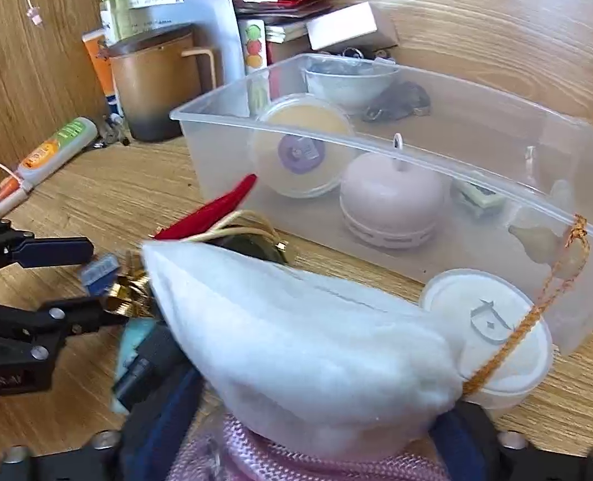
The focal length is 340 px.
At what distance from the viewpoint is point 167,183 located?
10.59 inches

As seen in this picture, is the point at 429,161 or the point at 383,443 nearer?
the point at 383,443

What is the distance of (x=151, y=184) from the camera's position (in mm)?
270

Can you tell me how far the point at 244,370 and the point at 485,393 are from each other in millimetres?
83

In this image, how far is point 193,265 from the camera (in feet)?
0.318

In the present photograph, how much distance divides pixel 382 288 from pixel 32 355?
0.554ft

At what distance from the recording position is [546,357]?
104mm

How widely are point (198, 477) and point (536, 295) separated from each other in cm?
16.2

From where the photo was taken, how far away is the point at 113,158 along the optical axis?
0.321m

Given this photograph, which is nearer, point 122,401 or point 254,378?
point 254,378

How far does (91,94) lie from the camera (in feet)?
1.260

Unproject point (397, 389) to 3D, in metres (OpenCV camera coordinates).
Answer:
(0.023, 0.033, 0.070)

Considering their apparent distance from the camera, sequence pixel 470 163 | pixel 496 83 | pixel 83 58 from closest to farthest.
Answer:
1. pixel 470 163
2. pixel 496 83
3. pixel 83 58

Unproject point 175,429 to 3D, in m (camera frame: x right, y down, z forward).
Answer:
(-0.033, 0.049, 0.078)

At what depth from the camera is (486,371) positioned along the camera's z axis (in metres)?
0.098

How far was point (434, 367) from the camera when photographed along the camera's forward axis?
0.247ft

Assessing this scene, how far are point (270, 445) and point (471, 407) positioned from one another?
0.064m

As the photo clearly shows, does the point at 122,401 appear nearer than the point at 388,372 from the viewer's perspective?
No

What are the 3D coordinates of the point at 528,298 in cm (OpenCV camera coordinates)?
(11.1, 2.4, 13.5)

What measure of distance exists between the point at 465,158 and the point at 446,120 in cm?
3.6

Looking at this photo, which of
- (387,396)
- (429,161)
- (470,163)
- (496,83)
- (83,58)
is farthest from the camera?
(83,58)

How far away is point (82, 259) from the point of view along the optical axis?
0.199m

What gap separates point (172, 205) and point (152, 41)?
16.5cm
